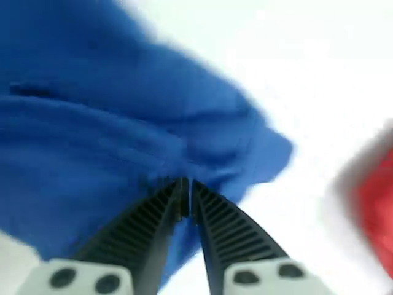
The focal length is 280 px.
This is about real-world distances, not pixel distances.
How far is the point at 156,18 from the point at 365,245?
17.4cm

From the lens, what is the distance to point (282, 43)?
14.5cm

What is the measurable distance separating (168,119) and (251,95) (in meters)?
0.047

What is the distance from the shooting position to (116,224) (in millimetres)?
96

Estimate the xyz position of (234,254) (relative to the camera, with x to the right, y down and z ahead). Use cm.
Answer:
(1.0, 3.3, 8.4)

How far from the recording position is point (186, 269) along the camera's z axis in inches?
6.20

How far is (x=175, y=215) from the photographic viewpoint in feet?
0.384

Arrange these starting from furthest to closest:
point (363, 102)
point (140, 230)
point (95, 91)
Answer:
point (363, 102) > point (95, 91) > point (140, 230)

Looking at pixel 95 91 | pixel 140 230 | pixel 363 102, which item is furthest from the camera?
pixel 363 102

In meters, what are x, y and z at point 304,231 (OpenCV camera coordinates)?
(0.059, 0.049, 0.162)

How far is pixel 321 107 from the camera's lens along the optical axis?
0.152 m

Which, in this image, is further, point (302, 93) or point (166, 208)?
point (302, 93)

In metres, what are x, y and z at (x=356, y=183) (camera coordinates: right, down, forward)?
(0.088, 0.021, 0.161)

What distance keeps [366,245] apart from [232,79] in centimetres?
12.8

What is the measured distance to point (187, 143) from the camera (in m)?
0.135

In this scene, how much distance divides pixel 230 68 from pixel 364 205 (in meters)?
0.101

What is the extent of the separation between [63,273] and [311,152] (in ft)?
0.428

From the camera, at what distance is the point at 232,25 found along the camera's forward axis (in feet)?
0.462

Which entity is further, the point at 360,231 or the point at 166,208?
the point at 360,231

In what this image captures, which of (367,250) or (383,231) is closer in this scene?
(383,231)

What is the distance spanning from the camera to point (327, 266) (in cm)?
16.6

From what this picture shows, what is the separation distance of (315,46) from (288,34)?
0.016m

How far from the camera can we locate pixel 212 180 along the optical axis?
14.1 centimetres
